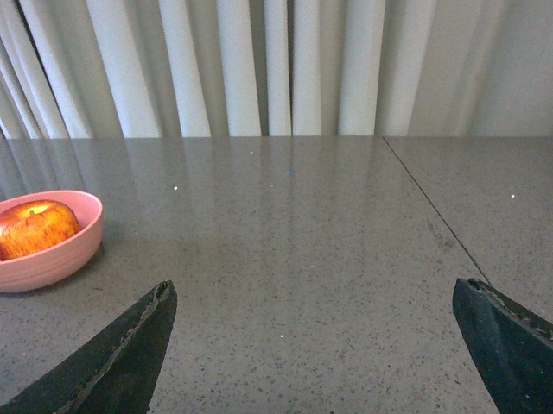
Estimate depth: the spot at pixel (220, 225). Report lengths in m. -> 0.419 metres.
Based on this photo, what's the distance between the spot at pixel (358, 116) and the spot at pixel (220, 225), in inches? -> 16.4 inches.
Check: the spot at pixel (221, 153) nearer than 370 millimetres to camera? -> No.
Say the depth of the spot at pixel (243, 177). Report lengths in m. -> 0.543 metres.
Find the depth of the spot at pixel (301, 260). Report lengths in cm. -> 35.7 centimetres.
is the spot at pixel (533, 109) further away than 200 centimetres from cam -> No.
